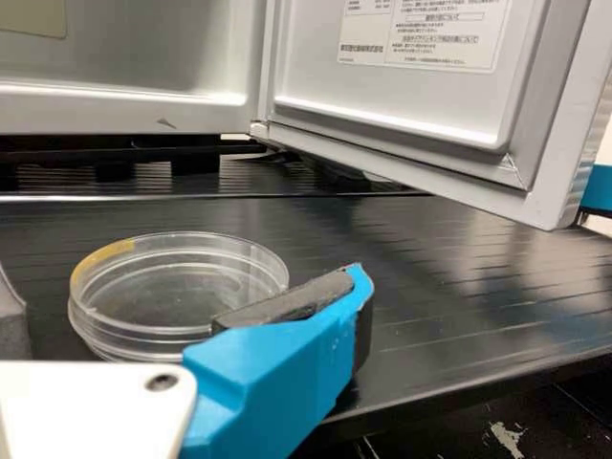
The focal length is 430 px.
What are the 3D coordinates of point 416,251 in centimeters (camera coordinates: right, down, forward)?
(8.3, 1.8, 31.3)

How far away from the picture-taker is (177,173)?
1.520ft

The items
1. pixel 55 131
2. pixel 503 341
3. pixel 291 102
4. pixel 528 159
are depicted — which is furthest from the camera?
pixel 291 102

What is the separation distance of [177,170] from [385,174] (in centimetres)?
23.4

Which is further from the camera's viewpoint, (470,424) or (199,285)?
(470,424)

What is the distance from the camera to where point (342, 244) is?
31.0 centimetres

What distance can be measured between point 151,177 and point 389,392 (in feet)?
1.153

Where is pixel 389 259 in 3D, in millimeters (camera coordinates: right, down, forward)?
(59, 22, 291)

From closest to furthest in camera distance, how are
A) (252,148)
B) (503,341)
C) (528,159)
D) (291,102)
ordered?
(503,341) → (528,159) → (291,102) → (252,148)

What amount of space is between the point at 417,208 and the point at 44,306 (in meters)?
0.333

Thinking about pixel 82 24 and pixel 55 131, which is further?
pixel 82 24

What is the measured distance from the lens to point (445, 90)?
0.299m

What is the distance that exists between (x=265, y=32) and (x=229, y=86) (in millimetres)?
81

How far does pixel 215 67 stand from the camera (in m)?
0.539

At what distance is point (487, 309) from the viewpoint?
0.776ft

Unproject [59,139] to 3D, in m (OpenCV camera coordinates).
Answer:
(-0.213, -0.077, 0.380)

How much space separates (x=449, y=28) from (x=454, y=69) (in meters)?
0.027

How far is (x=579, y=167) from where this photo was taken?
0.240 m

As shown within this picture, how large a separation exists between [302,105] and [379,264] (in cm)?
21.3

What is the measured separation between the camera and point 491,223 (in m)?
0.403

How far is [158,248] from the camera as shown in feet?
0.753

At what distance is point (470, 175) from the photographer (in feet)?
0.959

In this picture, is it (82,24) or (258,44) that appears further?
(82,24)
